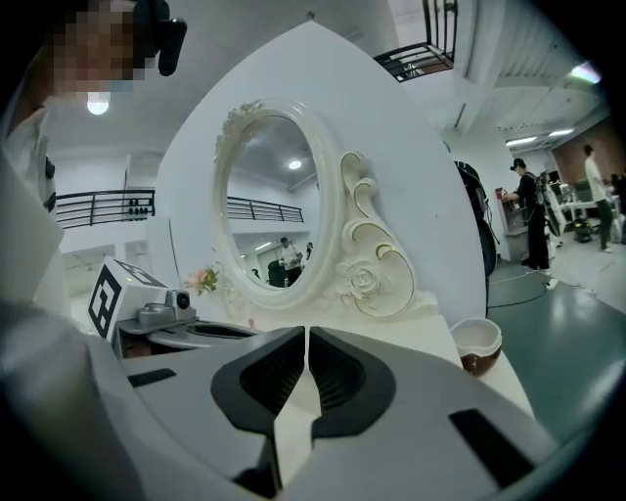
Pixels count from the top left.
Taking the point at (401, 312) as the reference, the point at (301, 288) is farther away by 98 mm.
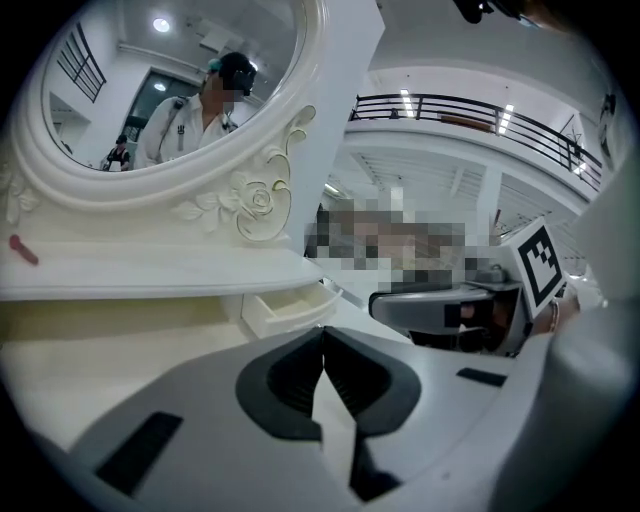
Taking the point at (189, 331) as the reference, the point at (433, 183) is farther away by 2366 mm.
